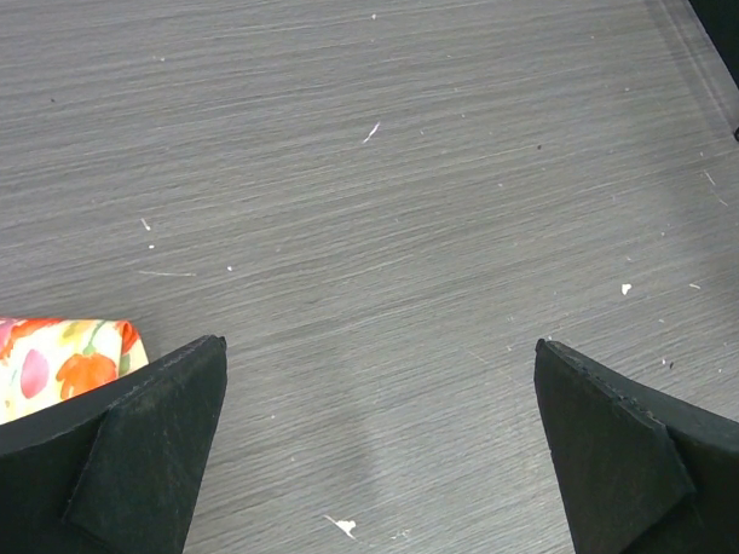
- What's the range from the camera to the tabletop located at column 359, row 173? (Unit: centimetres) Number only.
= 41.0
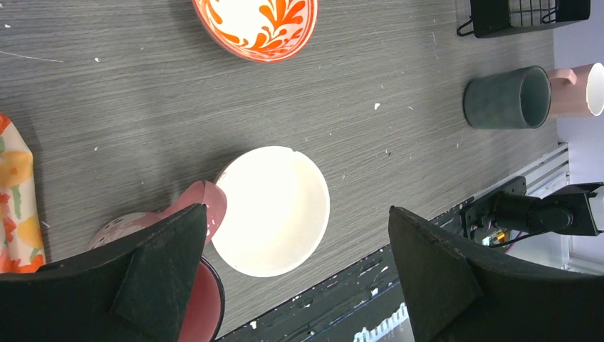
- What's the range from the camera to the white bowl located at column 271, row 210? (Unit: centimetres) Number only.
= 32.5
